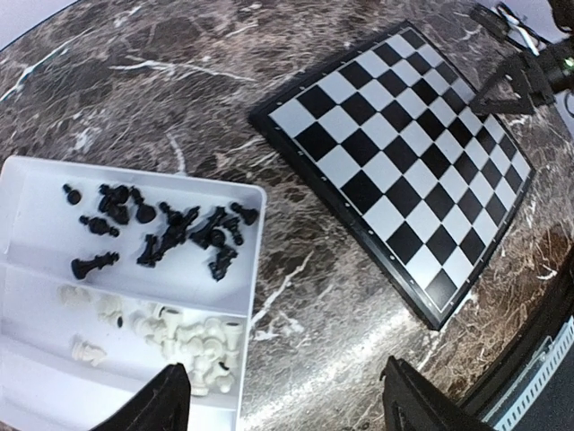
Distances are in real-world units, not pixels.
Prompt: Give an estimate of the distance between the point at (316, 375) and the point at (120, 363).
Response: about 17.9 cm

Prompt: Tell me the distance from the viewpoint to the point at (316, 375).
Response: about 25.5 cm

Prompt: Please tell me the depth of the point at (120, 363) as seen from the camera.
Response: about 23.1 cm

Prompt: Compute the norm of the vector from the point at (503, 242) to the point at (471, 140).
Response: about 13.2 cm

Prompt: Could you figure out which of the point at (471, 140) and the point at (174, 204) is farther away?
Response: the point at (471, 140)

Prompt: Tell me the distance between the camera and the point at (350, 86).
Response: about 30.0 cm

